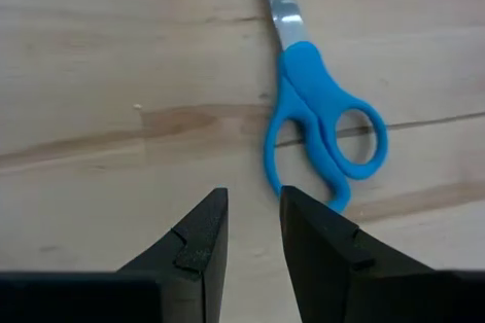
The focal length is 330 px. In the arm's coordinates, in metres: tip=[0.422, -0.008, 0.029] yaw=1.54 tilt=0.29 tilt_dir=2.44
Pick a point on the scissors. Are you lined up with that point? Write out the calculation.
Scissors: pixel (314, 102)
Spot straight below the gripper: (231, 175)
Gap right in the picture ≈ 0.036 m
Gap up in the picture ≈ 0.032 m
Picture right, in the arm's axes = (cos(yaw), sin(yaw)) = (cos(1.54), sin(1.54)) = (0.031, 1.000)
Picture up, in the arm's axes = (-sin(yaw), cos(yaw)) = (-1.000, 0.031)
Move = gap right * picture right + gap up * picture up = 0.036 * (0.031, 1.000) + 0.032 * (-1.000, 0.031) = (-0.031, 0.037) m
New position = tip + move = (0.422, -0.008) + (-0.031, 0.037) = (0.391, 0.029) m
Length of the move = sqrt((-0.031)^2 + 0.037^2) = 0.048 m
Lined up (within 0.02 m)? 0.048 >= 0.02, so no
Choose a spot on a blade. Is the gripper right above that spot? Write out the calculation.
Blade: pixel (286, 15)
Spot straight below the gripper: (231, 175)
Gap right in the picture ≈ 0.024 m
Gap up in the picture ≈ 0.069 m
Picture right, in the arm's axes = (cos(yaw), sin(yaw)) = (cos(1.54), sin(1.54)) = (0.031, 1.000)
Picture up, in the arm's axes = (-sin(yaw), cos(yaw)) = (-1.000, 0.031)
Move = gap right * picture right + gap up * picture up = 0.024 * (0.031, 1.000) + 0.069 * (-1.000, 0.031) = (-0.068, 0.026) m
New position = tip + move = (0.422, -0.008) + (-0.068, 0.026) = (0.354, 0.018) m
Length of the move = sqrt((-0.068)^2 + 0.026^2) = 0.073 m
Lined up (within 0.02 m)? 0.073 >= 0.02, so no
